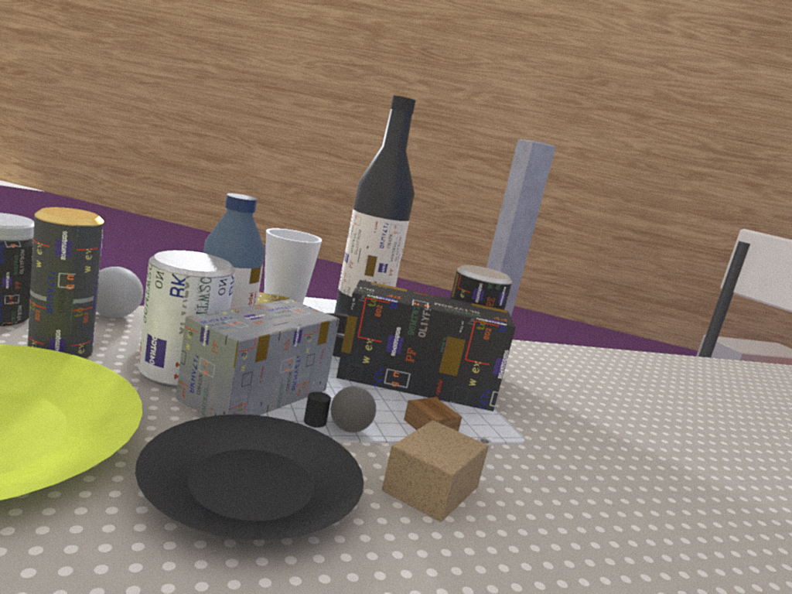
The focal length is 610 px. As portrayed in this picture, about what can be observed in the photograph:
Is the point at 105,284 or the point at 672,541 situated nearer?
the point at 672,541

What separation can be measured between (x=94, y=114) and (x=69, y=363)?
441.3 cm

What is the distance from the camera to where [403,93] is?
12.653 feet

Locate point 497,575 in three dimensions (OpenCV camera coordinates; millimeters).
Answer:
(65, 178, 390)

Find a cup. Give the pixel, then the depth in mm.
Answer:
(289, 262), 794 mm

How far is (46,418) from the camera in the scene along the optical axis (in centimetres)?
45.1

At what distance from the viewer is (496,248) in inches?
90.84

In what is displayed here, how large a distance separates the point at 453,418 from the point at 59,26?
4.784 metres

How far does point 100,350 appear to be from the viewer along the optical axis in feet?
1.940

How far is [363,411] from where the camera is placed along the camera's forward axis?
512 millimetres

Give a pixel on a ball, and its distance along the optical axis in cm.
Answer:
(353,409), 51.0 cm

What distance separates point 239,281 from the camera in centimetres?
60.7

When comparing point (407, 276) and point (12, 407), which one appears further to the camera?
point (407, 276)

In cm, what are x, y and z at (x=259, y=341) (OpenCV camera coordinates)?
(-11.1, 3.6, 49.6)

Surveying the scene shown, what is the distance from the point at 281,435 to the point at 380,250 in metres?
0.358

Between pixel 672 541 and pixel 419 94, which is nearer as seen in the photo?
pixel 672 541

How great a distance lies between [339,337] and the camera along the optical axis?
0.691 meters

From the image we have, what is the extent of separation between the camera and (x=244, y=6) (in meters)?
3.935

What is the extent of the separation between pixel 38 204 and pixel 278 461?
4308 mm
